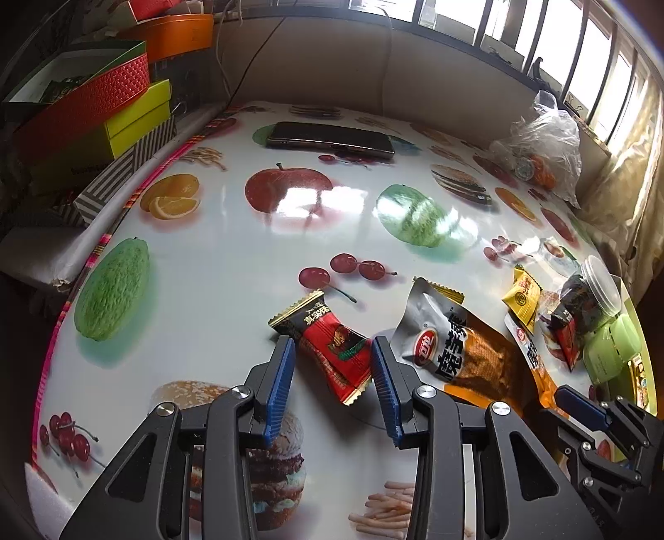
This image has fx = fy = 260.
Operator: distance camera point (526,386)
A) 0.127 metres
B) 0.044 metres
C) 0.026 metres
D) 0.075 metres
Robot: A)
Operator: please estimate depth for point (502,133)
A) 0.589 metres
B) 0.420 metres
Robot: B)
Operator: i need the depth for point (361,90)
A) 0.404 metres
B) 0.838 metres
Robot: A)
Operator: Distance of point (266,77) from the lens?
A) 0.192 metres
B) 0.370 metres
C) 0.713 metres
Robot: B)
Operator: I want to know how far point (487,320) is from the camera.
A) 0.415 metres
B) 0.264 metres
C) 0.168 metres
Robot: C)
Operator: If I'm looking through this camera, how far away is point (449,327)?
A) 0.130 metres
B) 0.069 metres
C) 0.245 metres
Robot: A)
